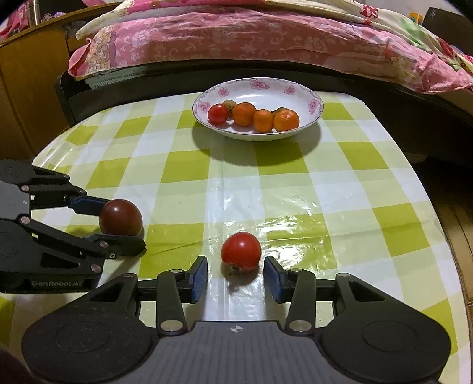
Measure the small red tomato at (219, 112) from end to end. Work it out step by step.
Actual span ≈ 2.8 cm
Endpoints: (207, 117), (228, 110)
Span in pixels = √((228 − 207)² + (117 − 110)²) = 22 px
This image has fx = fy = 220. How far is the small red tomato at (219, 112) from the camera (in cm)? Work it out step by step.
Depth = focal length × actual span ÷ span in pixels = 220 × 2.8 ÷ 22 = 28.0 cm
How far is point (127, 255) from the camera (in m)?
0.166
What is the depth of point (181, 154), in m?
0.263
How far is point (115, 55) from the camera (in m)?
0.313
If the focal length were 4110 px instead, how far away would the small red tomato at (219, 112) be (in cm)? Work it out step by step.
Depth = focal length × actual span ÷ span in pixels = 4110 × 2.8 ÷ 22 = 523.1 cm
